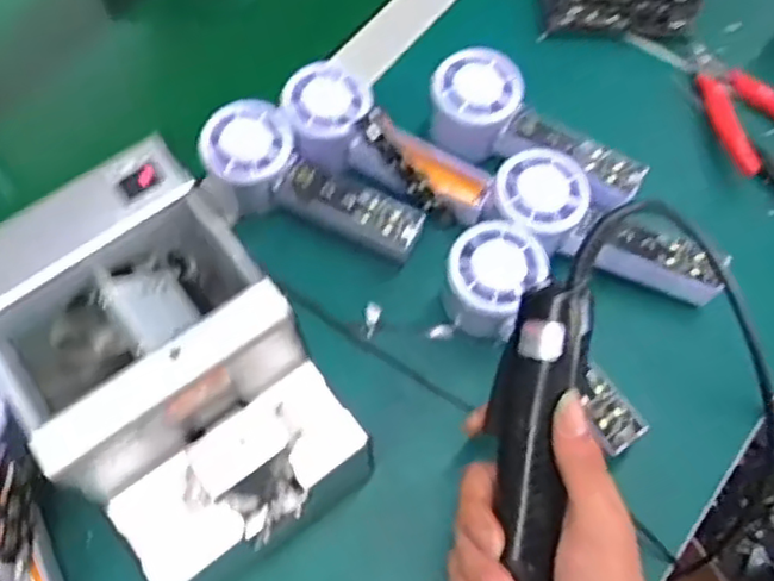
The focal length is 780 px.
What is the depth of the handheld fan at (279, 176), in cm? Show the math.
Edge pixels: (208, 119), (404, 262)
Real size ~ 15.8 cm
Size in pixels = sqrt((404 - 208)**2 + (262 - 119)**2) = 243 px
Distance = focal length * real size / size in pixels = 780 * 15.8 / 243 = 50.7 cm
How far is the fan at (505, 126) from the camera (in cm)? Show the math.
Edge pixels: (432, 75), (640, 187)
Real size ~ 15.6 cm
Size in pixels = sqrt((640 - 432)**2 + (187 - 75)**2) = 236 px
Distance = focal length * real size / size in pixels = 780 * 15.6 / 236 = 51.6 cm
